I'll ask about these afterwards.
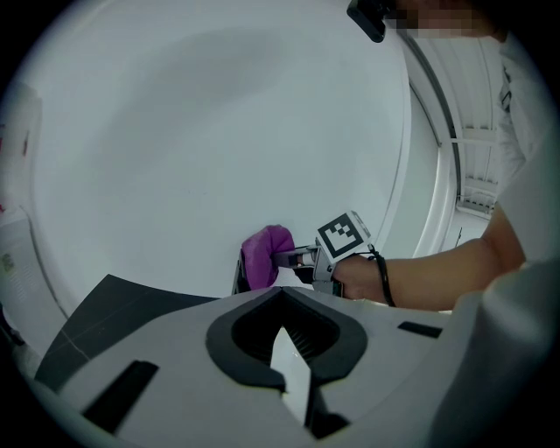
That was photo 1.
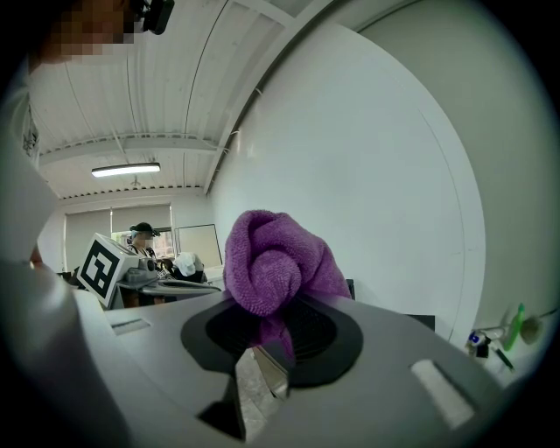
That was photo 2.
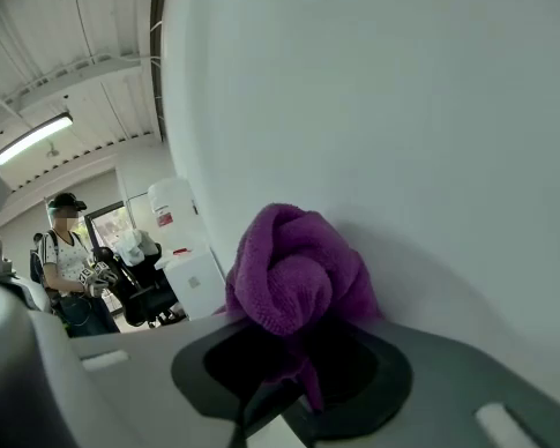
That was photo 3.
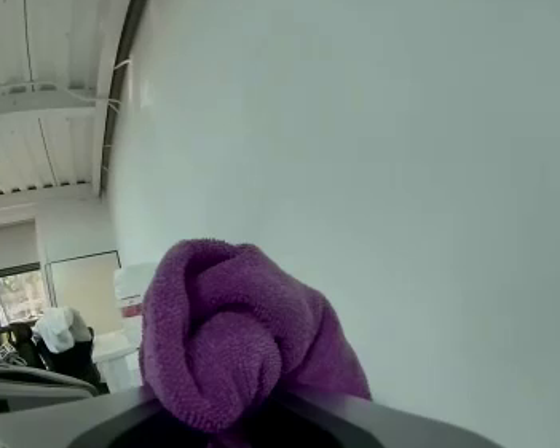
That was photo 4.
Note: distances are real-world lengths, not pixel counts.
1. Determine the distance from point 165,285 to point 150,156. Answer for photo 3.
253.6 cm
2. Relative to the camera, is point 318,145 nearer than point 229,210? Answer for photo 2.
Yes
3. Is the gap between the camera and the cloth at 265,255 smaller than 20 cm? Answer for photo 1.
No
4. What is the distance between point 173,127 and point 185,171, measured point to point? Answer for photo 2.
135.6 cm
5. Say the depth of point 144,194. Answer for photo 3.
278.9 cm
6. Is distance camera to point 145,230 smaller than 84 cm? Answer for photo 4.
No
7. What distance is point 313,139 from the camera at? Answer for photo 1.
28.1 cm
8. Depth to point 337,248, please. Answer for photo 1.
18.5 cm
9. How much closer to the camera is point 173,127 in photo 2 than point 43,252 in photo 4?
115.5 cm
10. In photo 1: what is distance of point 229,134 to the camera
22.5 cm
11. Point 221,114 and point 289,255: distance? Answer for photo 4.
40.8 cm
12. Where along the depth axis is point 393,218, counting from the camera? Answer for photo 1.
50.0 cm
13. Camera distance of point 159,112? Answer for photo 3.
221.7 cm
